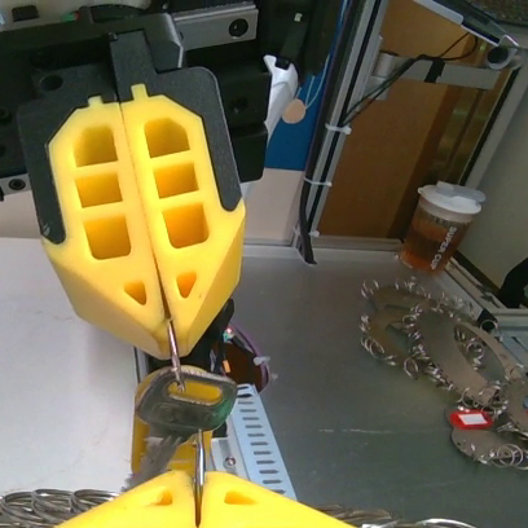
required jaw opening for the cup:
8.0 centimeters.
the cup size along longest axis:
14.3 centimeters.
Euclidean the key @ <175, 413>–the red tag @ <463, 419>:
54.4 centimeters.
